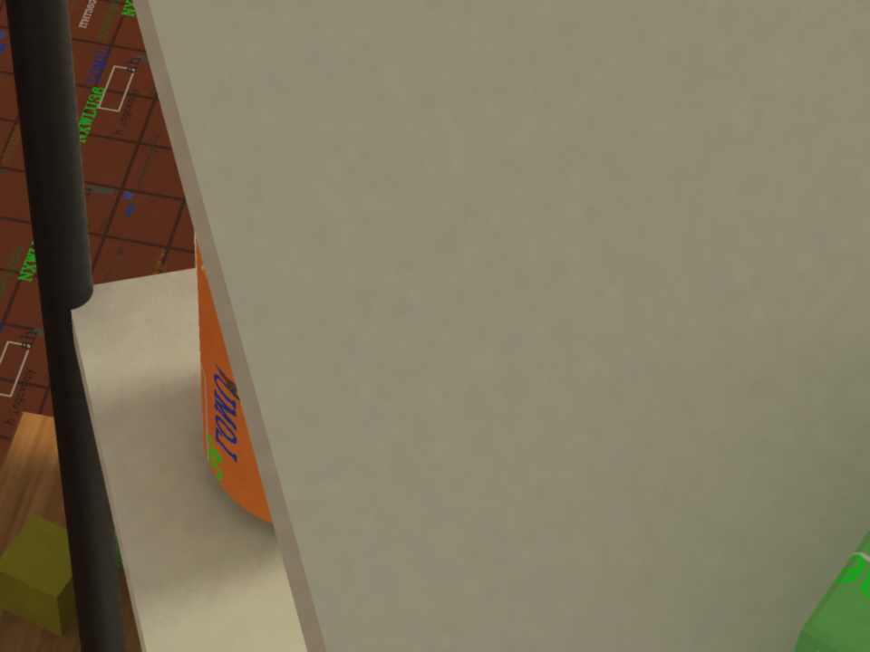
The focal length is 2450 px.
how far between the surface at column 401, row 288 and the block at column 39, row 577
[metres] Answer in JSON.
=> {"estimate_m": 0.656}
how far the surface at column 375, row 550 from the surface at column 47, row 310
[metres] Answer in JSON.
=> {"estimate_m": 0.408}
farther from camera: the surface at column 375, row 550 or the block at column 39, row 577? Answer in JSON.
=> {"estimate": "block at column 39, row 577"}
